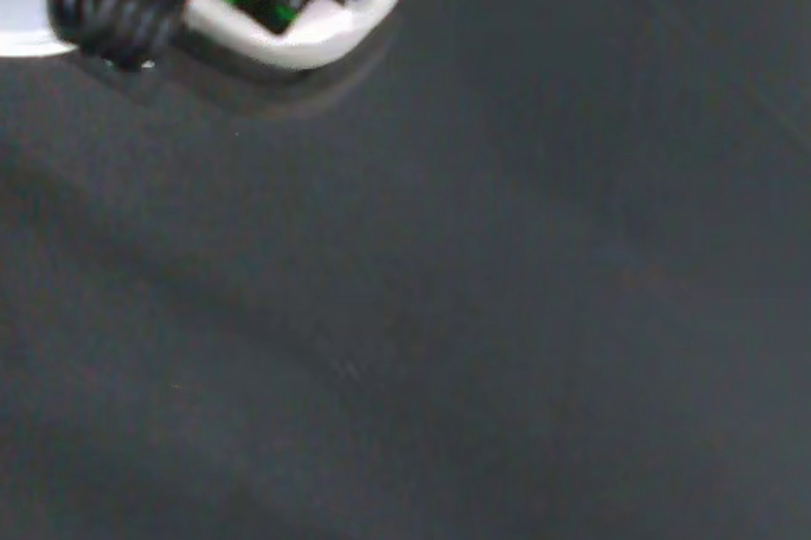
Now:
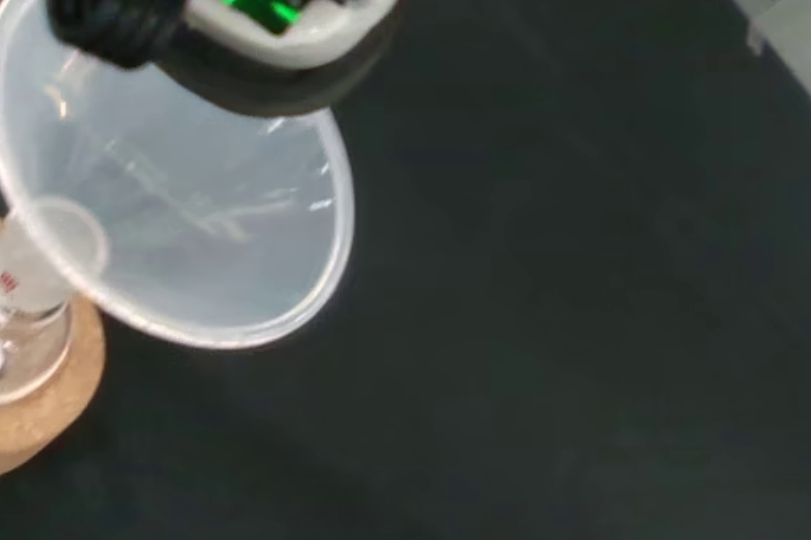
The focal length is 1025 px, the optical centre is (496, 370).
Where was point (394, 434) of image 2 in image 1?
[351, 272]
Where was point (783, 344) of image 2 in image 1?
[805, 168]
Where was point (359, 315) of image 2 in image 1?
[297, 140]
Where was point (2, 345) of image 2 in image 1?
out of view
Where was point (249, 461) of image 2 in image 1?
[172, 304]
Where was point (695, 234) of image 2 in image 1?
[695, 51]
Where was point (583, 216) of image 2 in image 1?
[561, 31]
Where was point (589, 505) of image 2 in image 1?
[592, 345]
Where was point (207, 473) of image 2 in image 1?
[120, 318]
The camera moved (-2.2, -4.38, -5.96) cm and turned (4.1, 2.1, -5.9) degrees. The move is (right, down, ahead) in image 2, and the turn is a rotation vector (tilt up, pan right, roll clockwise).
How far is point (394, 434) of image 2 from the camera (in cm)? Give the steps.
Same point in image 1: (351, 272)
Lens distortion: small
With the camera's turn undone = (351, 272) rotated by (-4.1, -2.1, 5.9) degrees = (320, 329)
Parallax in y = 329 - 434 = -105 px
Pixels from centre = 329 - 370 = -41 px
Depth = (focal length · move down - pixels from centre · move ahead) / parallax = (1025 · (-4.38) - (-41) · (-5.96)) / (-105) = (-4489.5 - 244.36) / (-105) = -4733.86 / (-105) = 45.1 cm
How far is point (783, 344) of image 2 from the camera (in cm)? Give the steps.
Same point in image 1: (805, 168)
Lens distortion: small
With the camera's turn undone = (805, 168) rotated by (-4.1, -2.1, 5.9) degrees = (776, 275)
Parallax in y = 275 - 344 = -69 px
Pixels from centre = 275 - 370 = -95 px
Depth = (focal length · move down - pixels from centre · move ahead) / parallax = (1025 · (-4.38) - (-95) · (-5.96)) / (-69) = (-4489.5 - 566.2) / (-69) = -5055.7 / (-69) = 73.3 cm
